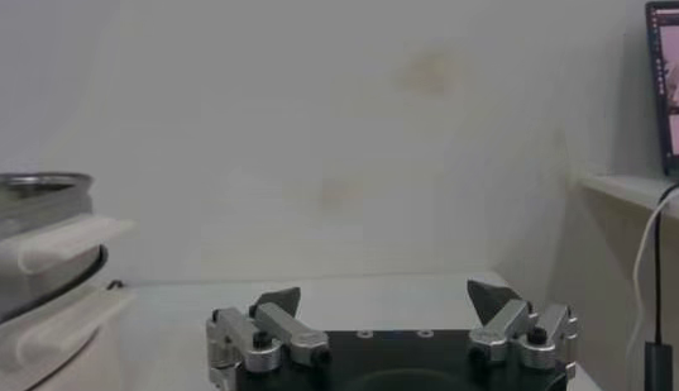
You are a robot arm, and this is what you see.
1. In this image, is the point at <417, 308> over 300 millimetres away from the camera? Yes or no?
yes
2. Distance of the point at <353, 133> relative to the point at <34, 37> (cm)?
48.7 centimetres
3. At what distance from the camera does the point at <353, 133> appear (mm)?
654 millimetres
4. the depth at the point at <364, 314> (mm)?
561 millimetres
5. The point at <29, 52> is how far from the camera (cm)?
63.8 centimetres
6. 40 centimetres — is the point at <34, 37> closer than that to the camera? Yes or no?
no
